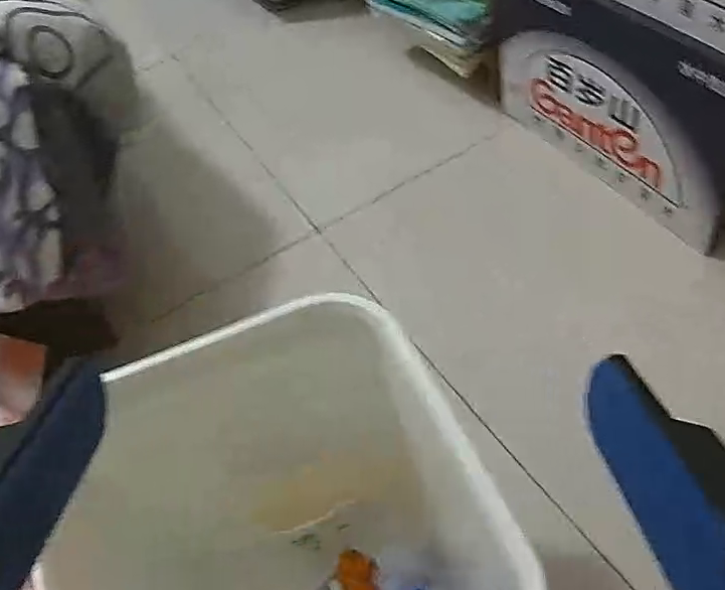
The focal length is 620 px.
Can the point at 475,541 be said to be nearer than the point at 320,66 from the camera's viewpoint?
Yes

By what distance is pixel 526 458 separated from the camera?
551 millimetres

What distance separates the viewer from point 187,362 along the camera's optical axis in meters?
0.343

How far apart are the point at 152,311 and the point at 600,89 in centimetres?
58.7

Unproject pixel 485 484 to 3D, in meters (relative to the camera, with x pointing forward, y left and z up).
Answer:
(0.270, -0.055, -0.087)

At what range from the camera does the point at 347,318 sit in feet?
1.147

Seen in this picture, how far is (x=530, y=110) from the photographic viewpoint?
0.783 metres

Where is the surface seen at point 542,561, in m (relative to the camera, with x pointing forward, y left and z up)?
(0.488, -0.153, -0.235)

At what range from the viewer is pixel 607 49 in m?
0.599

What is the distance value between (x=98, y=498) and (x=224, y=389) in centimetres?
11.4

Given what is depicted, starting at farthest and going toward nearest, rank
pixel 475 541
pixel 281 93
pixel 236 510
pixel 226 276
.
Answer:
pixel 281 93 → pixel 226 276 → pixel 236 510 → pixel 475 541

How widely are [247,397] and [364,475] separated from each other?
13.0cm

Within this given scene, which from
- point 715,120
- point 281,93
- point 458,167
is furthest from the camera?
point 281,93

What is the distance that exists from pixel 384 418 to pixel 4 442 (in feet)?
1.070

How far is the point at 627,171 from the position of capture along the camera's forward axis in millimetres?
680

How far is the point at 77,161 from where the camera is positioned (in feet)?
1.729

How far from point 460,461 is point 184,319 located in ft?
1.627

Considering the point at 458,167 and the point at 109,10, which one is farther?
the point at 109,10

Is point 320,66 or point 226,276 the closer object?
point 226,276

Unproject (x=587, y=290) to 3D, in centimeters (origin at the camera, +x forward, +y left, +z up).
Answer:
(64.9, -24.6, 0.0)

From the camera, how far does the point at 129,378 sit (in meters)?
0.334

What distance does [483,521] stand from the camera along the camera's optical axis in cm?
27.4

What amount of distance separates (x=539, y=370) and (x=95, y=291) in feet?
1.420
